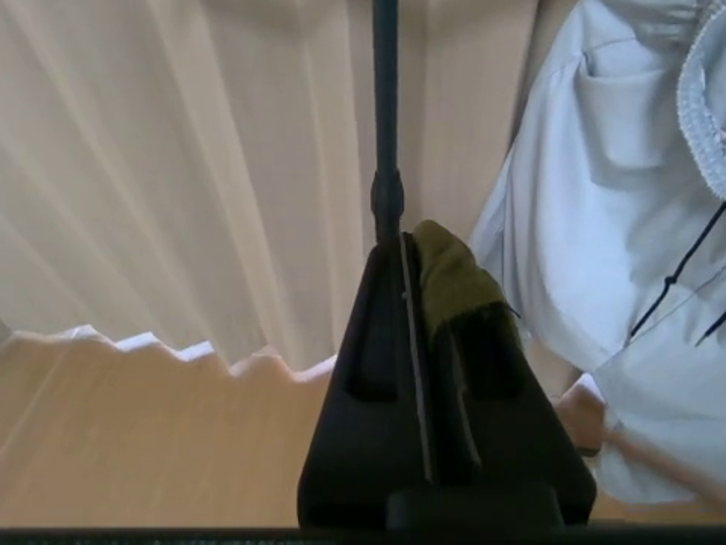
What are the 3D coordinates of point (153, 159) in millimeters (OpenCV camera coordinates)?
(-368, -201, 889)

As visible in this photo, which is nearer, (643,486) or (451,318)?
(451,318)

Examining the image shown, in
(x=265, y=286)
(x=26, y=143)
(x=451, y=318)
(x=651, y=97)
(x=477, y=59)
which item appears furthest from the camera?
(x=265, y=286)

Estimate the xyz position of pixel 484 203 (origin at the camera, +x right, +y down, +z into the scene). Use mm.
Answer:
(201, -113, 798)

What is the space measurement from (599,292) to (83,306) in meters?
1.30

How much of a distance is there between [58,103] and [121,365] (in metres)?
0.85

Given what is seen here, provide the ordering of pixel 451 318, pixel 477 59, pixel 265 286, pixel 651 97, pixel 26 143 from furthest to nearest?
pixel 265 286 → pixel 26 143 → pixel 477 59 → pixel 651 97 → pixel 451 318

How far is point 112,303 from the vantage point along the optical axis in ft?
4.34

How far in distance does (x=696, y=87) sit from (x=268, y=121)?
0.57 metres

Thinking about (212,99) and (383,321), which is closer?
(383,321)

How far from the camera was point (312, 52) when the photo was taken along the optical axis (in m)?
0.71

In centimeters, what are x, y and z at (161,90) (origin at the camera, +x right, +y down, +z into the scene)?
(-31.8, -29.1, 79.6)

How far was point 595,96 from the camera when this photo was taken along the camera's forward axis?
517mm

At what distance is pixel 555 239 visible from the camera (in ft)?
2.06

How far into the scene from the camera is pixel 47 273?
1.25 meters

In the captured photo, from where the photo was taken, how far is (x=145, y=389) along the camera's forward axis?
140.3 centimetres

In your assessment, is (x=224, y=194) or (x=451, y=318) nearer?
(x=451, y=318)

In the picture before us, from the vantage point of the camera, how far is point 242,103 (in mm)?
741

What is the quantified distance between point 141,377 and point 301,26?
44.17 inches

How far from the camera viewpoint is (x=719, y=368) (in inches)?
19.48

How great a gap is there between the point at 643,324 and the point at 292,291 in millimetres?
724

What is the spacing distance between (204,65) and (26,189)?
1.798 feet

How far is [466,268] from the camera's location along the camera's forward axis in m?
0.11
